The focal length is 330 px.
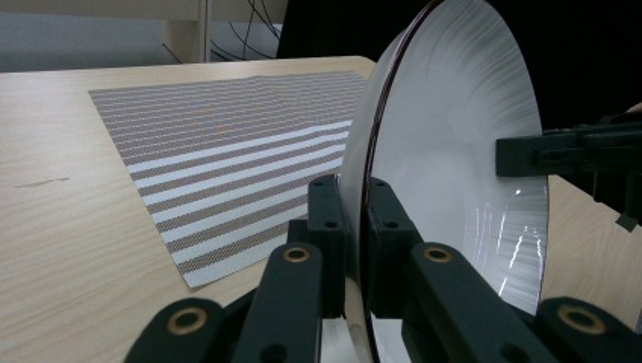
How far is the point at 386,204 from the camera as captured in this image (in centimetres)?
8.9

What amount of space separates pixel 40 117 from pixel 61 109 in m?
0.022

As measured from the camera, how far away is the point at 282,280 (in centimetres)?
6.3

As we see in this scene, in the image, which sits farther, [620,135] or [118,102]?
[118,102]

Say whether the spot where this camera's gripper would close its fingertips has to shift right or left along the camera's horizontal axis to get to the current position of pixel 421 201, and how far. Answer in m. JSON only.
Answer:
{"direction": "right", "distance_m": 0.044}

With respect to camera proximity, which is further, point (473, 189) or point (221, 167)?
point (221, 167)

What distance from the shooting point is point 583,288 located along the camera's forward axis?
13.40 inches

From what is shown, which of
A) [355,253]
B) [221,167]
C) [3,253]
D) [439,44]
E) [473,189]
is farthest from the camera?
[221,167]

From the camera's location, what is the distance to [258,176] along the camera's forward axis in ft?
1.131

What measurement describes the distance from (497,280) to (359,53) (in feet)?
4.879

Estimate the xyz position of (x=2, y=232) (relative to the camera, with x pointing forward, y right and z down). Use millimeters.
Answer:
(233, -227, 36)

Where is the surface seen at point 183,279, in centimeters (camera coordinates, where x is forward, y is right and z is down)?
(24.0, -10.1, 7.1)

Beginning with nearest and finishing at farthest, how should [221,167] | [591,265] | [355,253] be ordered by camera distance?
[355,253]
[221,167]
[591,265]

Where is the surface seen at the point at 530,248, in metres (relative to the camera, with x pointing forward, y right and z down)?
(0.199, 0.128, 0.041)

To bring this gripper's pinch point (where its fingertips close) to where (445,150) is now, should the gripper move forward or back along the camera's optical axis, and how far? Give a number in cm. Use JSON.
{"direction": "forward", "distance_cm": 6.5}

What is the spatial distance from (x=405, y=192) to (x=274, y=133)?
10.84 inches

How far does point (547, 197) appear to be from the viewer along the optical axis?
201mm

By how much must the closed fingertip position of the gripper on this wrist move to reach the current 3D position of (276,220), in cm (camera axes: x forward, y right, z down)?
(19.2, -5.1, 2.8)

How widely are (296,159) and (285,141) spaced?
37mm

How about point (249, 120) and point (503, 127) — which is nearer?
point (503, 127)

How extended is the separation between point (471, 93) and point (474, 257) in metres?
0.095

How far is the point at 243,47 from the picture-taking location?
7.292 ft

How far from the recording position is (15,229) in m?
0.237

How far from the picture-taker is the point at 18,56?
1577 mm

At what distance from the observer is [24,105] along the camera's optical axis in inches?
13.40

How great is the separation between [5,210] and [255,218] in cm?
18.6

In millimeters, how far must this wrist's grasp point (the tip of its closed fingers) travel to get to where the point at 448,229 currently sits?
98
